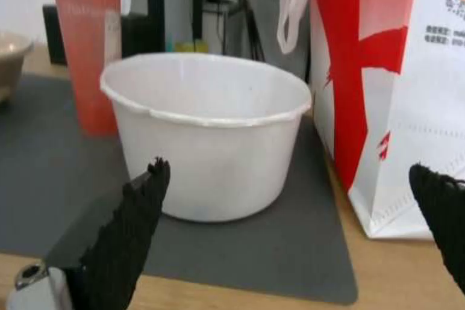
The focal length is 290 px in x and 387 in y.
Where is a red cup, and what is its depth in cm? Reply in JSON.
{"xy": [85, 40], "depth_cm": 36.4}
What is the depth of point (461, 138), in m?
0.271
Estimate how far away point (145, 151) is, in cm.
26.1
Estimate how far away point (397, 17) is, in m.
0.238
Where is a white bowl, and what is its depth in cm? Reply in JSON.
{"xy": [209, 133], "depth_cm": 24.1}
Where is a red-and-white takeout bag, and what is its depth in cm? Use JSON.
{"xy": [434, 88], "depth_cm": 25.5}
